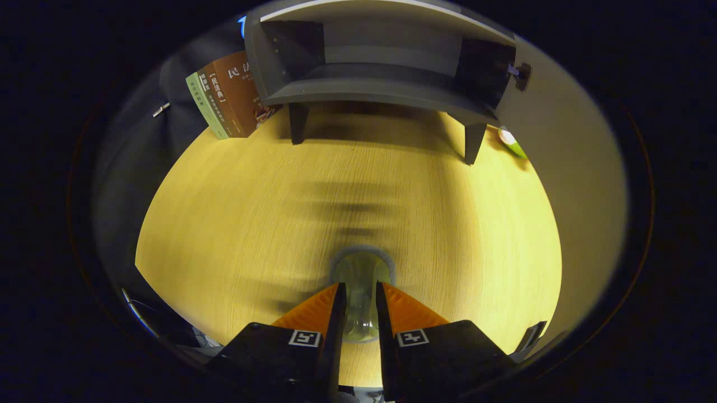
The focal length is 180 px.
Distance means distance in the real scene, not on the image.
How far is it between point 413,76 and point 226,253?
0.455 metres

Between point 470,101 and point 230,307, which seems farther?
point 470,101

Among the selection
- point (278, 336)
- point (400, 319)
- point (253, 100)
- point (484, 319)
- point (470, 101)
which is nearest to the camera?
point (278, 336)

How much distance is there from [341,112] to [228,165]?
272 millimetres

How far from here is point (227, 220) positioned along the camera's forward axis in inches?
9.22

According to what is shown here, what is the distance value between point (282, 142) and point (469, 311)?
0.438 metres

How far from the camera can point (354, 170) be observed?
268 mm

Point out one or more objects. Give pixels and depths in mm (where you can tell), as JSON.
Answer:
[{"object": "wooden table", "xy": [234, 223], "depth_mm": 232}, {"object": "pale cabinet door", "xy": [566, 145]}, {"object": "small dark knob", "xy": [524, 75]}, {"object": "dark grey cabinet", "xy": [369, 84], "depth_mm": 215}, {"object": "clear glass cup", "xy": [361, 267]}]

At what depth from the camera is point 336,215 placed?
0.774 ft

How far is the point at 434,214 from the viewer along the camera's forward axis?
0.234 meters

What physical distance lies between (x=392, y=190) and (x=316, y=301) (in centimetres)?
19.1

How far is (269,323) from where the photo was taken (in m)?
0.167

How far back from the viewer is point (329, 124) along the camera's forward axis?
0.326 m

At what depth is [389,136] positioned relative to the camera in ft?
1.002

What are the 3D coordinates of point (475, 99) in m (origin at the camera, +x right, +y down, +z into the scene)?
(0.196, -0.218, 0.216)

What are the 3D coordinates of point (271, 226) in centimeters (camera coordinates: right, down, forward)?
(-12.5, 2.8, 23.0)

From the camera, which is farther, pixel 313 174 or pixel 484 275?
pixel 313 174

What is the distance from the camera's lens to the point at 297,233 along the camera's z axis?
0.738 feet
